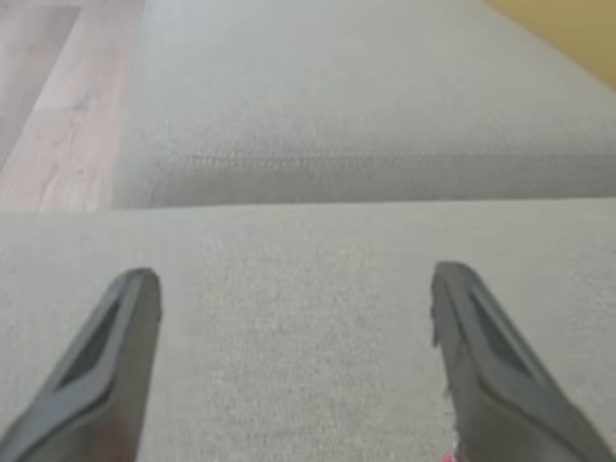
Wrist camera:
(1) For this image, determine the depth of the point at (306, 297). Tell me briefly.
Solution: In camera coordinates, the point at (306, 297) has a depth of 36.2 centimeters.
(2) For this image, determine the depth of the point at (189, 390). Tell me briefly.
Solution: In camera coordinates, the point at (189, 390) has a depth of 29.9 centimeters.
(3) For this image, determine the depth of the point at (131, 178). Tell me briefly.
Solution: In camera coordinates, the point at (131, 178) has a depth of 64.7 centimeters.
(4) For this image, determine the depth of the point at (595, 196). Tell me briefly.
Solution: In camera coordinates, the point at (595, 196) has a depth of 67.4 centimeters.
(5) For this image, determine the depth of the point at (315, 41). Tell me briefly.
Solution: In camera coordinates, the point at (315, 41) has a depth of 79.2 centimeters.
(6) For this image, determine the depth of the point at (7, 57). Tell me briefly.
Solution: In camera coordinates, the point at (7, 57) has a depth of 180.7 centimeters.
